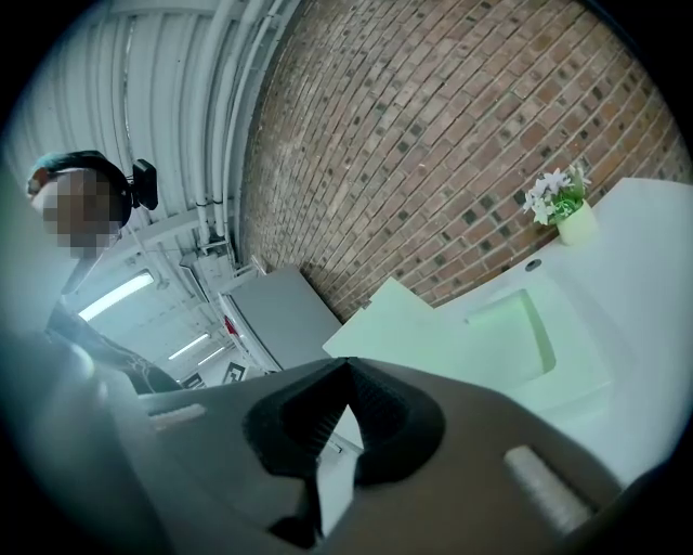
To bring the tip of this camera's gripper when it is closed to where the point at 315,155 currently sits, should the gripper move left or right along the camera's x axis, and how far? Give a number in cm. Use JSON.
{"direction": "left", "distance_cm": 15.3}

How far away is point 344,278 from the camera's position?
3.267ft

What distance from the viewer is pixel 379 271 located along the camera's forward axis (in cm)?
81.5

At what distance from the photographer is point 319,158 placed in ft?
2.391

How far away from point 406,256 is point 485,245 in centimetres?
31.6

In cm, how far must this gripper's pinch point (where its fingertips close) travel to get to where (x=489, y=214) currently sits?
63.4

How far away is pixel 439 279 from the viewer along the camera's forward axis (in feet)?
2.090

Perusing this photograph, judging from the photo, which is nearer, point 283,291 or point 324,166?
point 324,166

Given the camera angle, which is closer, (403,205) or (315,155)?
(403,205)

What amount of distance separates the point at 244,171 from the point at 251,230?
1.985ft

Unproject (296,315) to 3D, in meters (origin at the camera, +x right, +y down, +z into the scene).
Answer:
(-0.314, 0.252, 0.985)

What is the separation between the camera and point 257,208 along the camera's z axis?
1.329 m

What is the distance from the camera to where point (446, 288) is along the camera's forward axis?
24.85 inches

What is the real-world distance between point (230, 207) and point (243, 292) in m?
1.354

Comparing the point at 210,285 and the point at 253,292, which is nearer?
the point at 253,292

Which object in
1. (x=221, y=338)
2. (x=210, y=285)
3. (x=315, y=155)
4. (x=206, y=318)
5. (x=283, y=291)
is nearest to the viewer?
(x=315, y=155)

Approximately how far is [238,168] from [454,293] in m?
1.918

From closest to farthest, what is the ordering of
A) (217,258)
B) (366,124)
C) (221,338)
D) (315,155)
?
(366,124)
(315,155)
(217,258)
(221,338)

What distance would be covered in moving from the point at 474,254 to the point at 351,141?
0.683m

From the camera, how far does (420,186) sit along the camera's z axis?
0.530 metres

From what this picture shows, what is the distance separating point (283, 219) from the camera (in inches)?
44.94

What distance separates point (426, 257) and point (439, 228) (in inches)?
5.19

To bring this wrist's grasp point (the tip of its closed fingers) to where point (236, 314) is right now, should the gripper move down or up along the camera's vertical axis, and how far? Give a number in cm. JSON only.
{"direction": "down", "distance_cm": 16.6}

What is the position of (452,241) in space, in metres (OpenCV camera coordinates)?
(0.397, -0.130, 0.545)

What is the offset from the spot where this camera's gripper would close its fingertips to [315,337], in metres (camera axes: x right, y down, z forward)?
(-0.185, 0.334, 0.872)

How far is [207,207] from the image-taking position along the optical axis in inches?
49.09

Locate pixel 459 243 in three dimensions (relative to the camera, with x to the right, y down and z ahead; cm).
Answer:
(41.9, -12.0, 52.8)
